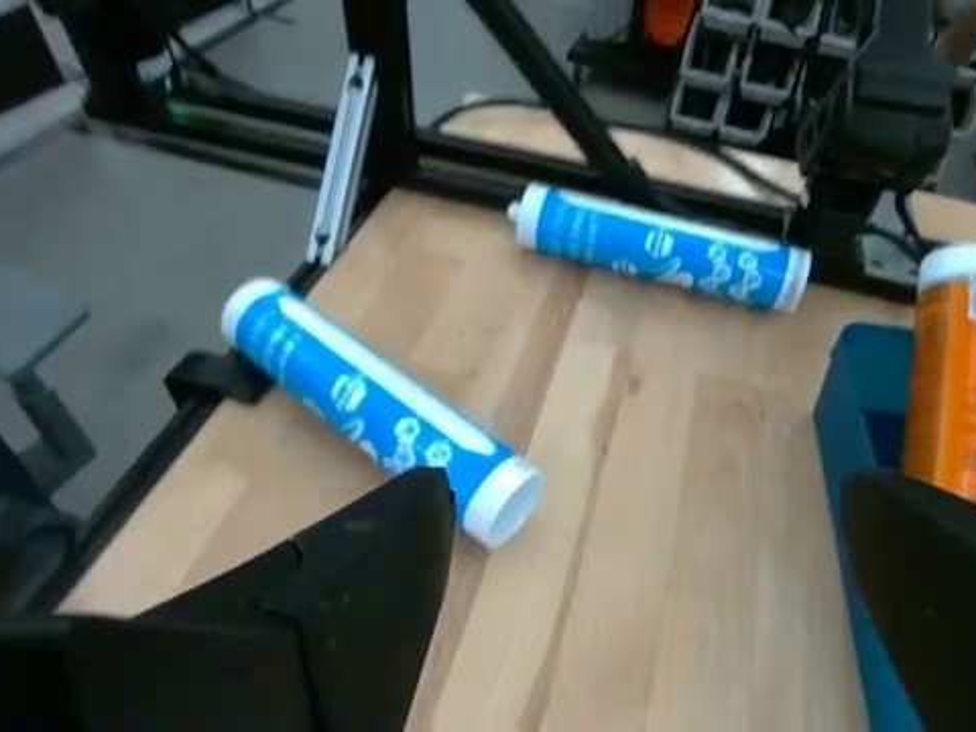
Prompt: Explaining to a person looking back at the camera: is the blue-and-white tube at pixel x=391, y=417 on their right or left relative to the orange sealant tube at pixel x=966, y=271?
Response: Right.

Prompt: As a shutter curtain closes across the frame starting from the left, which is hidden last, the orange sealant tube at pixel x=966, y=271 or the blue-and-white tube at pixel x=391, y=417?
Response: The orange sealant tube.

